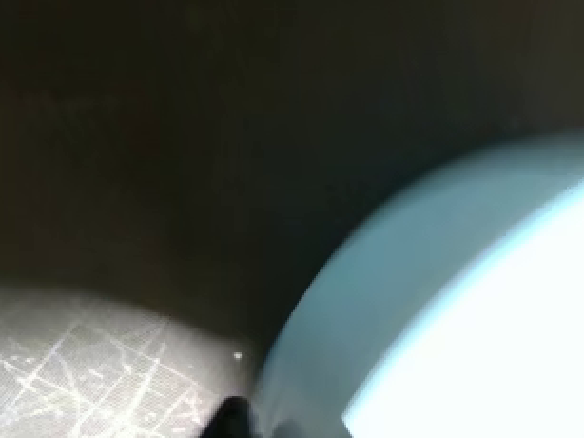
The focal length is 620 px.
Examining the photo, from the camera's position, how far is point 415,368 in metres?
0.120

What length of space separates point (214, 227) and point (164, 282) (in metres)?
0.012

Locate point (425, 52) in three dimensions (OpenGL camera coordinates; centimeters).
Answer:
(2.2, 2.7, -10.1)

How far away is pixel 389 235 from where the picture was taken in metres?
0.113

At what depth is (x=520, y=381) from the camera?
0.127 m

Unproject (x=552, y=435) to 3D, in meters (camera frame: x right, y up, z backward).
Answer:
(0.056, -0.046, -0.134)

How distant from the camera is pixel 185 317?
0.106m

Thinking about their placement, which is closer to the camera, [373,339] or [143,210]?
[143,210]

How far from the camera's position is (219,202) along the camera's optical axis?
0.328 ft

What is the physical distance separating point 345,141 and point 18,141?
51 millimetres

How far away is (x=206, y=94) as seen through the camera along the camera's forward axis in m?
0.092

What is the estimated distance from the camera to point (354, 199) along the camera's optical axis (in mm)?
108

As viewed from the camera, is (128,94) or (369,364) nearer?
(128,94)

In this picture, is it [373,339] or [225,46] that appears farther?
[373,339]

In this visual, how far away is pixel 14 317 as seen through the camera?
95 mm

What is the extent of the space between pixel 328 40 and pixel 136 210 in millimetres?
40

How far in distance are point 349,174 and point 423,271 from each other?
25 millimetres

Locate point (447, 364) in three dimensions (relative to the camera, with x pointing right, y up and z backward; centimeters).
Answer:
(3.0, -2.8, -12.1)

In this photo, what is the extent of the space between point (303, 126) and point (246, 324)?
0.120 ft

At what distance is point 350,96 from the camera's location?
10.0 cm
